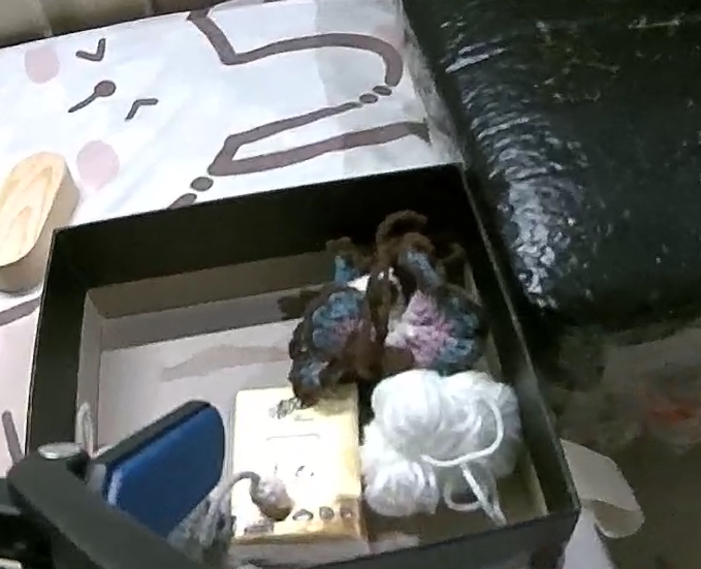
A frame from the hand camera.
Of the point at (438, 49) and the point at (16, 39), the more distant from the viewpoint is the point at (16, 39).
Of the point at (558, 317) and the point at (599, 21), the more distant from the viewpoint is the point at (599, 21).
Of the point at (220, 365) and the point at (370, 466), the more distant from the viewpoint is the point at (220, 365).
